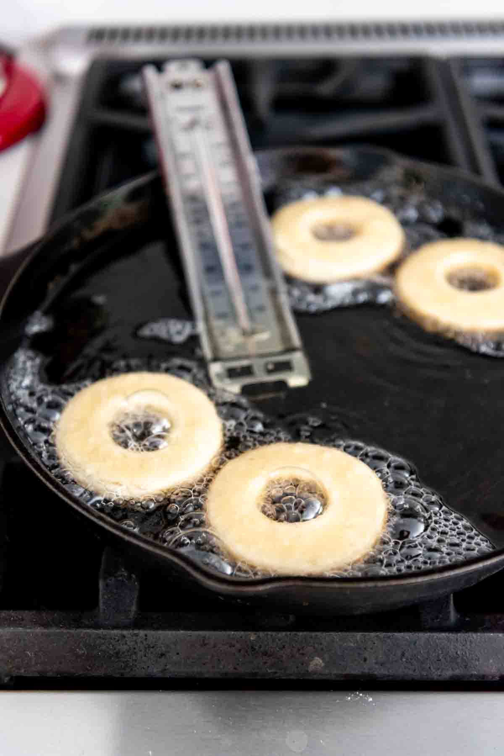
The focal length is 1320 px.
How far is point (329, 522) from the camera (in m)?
0.579
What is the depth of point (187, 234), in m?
0.722
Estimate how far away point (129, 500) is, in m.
0.602
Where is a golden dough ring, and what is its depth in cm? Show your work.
Position in the image: (297, 538)
Edges: (206, 506), (386, 512)
Apparent span = √((386 − 206)² + (512 − 506)²) = 180 px
Physical span ≈ 8.0 cm
Depth = focal length × physical span / apparent span = 1320 × 8.0 / 180 = 58.7 cm
